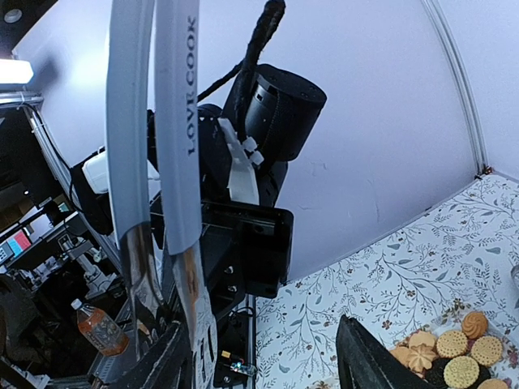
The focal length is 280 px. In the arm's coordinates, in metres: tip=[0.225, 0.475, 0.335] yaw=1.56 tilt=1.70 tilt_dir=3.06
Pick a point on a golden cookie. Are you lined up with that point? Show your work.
Golden cookie: pixel (452, 344)
Spot straight below the gripper: (264, 334)
Gap right in the picture ≈ 0.145 m
Gap up in the picture ≈ 0.133 m (measured in the arm's xy plane; from this camera angle, the point appears below the landing spot)
Picture right, in the arm's axes = (cos(yaw), sin(yaw)) = (cos(1.56), sin(1.56)) = (0.011, 1.000)
Picture up, in the arm's axes = (-sin(yaw), cos(yaw)) = (-1.000, 0.011)
Move = gap right * picture right + gap up * picture up = 0.145 * (0.011, 1.000) + 0.133 * (-1.000, 0.011) = (-0.131, 0.146) m
New position = tip + move = (0.225, 0.475) + (-0.131, 0.146) = (0.094, 0.621) m
Length of the move = sqrt((-0.131)^2 + 0.146^2) = 0.196 m
Lined up (within 0.02 m)? 0.196 >= 0.02, so no
